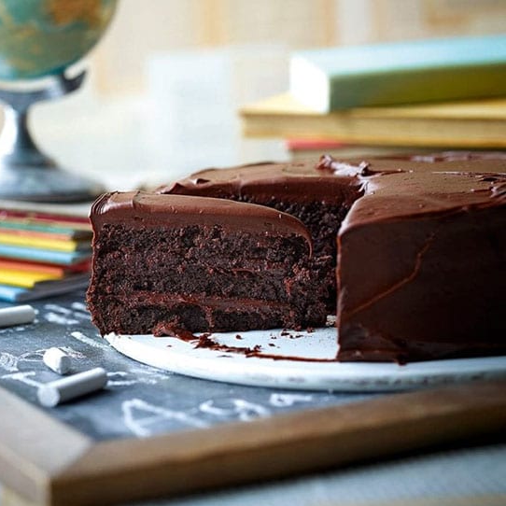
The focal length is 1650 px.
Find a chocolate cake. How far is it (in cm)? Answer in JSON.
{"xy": [199, 266], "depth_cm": 81.6}
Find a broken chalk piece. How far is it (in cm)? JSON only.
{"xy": [0, 317], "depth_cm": 84.4}
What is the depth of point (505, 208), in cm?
75.1
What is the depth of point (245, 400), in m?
0.719
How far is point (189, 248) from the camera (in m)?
0.812
